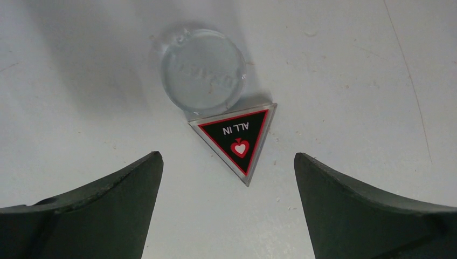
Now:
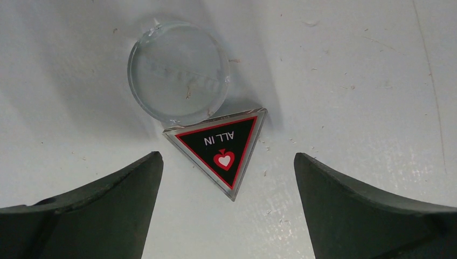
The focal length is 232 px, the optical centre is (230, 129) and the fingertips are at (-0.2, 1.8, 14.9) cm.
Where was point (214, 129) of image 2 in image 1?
[231, 120]
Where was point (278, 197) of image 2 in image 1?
[286, 185]
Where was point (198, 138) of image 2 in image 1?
[217, 128]
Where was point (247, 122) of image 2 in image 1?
[259, 114]
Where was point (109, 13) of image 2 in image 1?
[147, 23]
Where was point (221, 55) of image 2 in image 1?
[239, 58]
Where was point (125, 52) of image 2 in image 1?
[159, 54]
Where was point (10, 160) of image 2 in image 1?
[48, 149]
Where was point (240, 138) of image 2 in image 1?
[254, 129]
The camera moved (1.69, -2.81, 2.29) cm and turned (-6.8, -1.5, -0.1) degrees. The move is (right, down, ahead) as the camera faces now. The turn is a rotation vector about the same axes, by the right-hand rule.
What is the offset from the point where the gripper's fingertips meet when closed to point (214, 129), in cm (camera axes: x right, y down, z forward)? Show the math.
In image 1: (231, 120)
Lens distortion: small
Without the rotation = (231, 120) rotated by (6.8, 1.5, 0.1) degrees = (237, 92)
Shift in y = 92 - 129 = -37 px
Pixels from centre = 92 - 129 = -37 px
Depth = (focal length * move down - pixels from centre * move ahead) / shift = (232 * (-2.81) - (-37) * 2.29) / (-37) = (-651.92 - (-84.73)) / (-37) = -567.19 / (-37) = 15.3 cm
Right of the camera = (x - centre x) * depth / focal length = (214 - 230) * 15.3 / 232 = -1.1 cm
Down from the camera = (y - centre y) * depth / focal length = (129 - 129) * 15.3 / 232 = 0.0 cm
From the fingertips = (right, down, depth) - fingertips = (-1.1, 0.0, 15.3) - (-0.2, 1.8, 14.9) = (-0.9, -1.8, 0.4) cm
Is that point where the fingertips would close? no
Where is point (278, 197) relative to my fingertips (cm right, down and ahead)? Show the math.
In image 1: (286, 185)
Lens distortion: small
Without the rotation = (286, 185) rotated by (6.8, 1.5, 0.1) degrees = (291, 157)
Shift in y = 157 - 197 = -40 px
Pixels from centre = 157 - 129 = 28 px
Depth = (focal length * move down - pixels from centre * move ahead) / shift = (232 * (-2.81) - 28 * 2.29) / (-40) = (-651.92 - 64.12) / (-40) = -716.04 / (-40) = 17.9 cm
Right of the camera = (x - centre x) * depth / focal length = (278 - 230) * 17.9 / 232 = 3.7 cm
Down from the camera = (y - centre y) * depth / focal length = (197 - 129) * 17.9 / 232 = 5.2 cm
From the fingertips = (right, down, depth) - fingertips = (3.7, 5.2, 17.9) - (-0.2, 1.8, 14.9) = (3.9, 3.4, 3.0) cm
Is that point where the fingertips would close? no
